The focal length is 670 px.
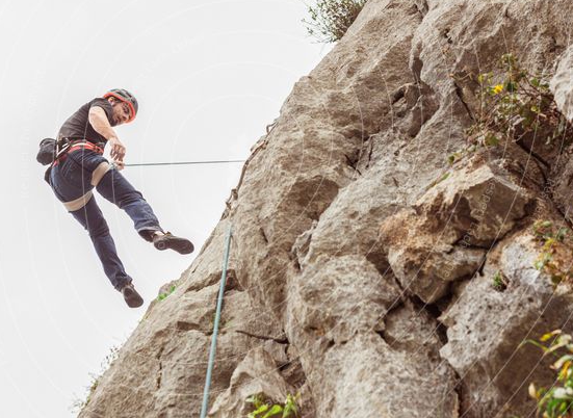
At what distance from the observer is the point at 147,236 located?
28.0 ft

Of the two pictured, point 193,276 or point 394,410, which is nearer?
point 394,410

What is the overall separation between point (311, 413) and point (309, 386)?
8.1 inches

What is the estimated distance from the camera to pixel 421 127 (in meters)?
6.63

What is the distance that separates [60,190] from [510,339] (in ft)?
23.6

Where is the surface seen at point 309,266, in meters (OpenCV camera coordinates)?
(0.18, 0.47, 5.58)

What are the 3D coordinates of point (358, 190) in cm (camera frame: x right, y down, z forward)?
(64, -16, 609)

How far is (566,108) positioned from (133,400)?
460cm

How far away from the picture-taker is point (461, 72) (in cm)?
637

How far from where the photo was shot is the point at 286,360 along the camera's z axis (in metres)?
5.85

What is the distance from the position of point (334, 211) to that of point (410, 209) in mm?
732

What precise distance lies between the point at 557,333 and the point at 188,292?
176 inches

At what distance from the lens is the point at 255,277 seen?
6.31 m

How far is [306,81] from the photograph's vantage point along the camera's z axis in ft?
26.2

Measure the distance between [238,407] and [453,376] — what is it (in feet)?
5.59

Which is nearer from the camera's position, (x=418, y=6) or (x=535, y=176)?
(x=535, y=176)

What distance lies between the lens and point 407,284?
5.09 metres

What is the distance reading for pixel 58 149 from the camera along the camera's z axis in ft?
31.7

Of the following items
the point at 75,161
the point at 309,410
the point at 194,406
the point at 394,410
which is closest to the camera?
the point at 394,410

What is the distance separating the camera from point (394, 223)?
548 centimetres

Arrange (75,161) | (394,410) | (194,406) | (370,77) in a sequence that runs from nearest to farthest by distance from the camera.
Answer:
1. (394,410)
2. (194,406)
3. (370,77)
4. (75,161)

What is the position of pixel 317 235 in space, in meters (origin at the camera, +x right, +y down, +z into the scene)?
(0.26, 0.22, 5.76)

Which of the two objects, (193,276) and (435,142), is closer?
(435,142)
